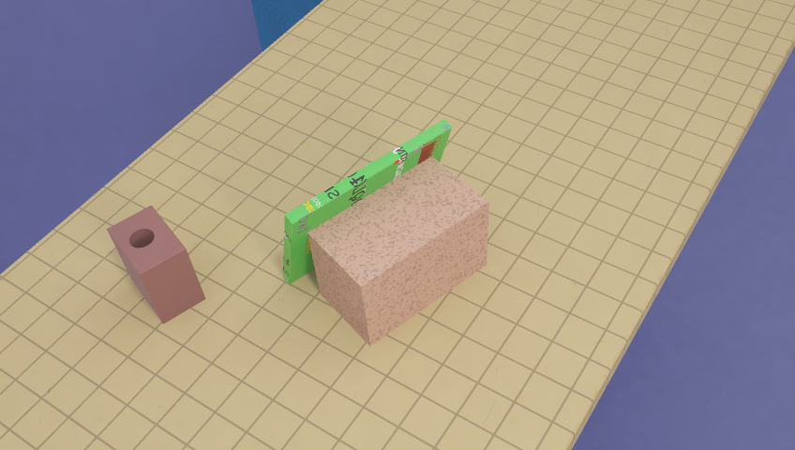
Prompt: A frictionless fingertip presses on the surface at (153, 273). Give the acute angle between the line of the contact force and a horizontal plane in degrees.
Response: 1 deg.

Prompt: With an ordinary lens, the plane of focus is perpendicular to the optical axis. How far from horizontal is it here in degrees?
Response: 41 deg.

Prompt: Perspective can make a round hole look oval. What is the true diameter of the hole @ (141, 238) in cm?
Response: 2.1 cm.

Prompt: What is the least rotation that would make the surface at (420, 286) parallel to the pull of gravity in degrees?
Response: 0 deg.

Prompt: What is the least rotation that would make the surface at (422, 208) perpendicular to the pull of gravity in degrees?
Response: 0 deg.

